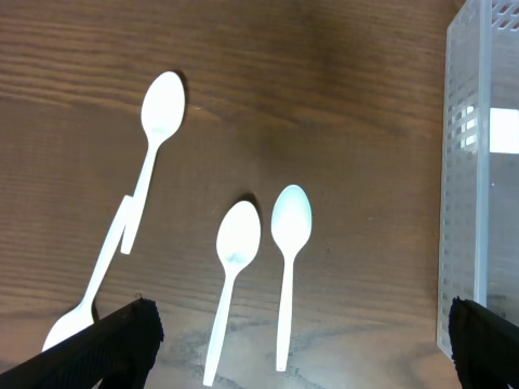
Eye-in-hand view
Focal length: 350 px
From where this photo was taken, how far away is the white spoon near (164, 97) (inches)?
about 12.6 in

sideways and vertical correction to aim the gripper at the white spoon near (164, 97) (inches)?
left by 4.9 in and up by 0.4 in

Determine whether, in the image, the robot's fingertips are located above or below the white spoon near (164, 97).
below

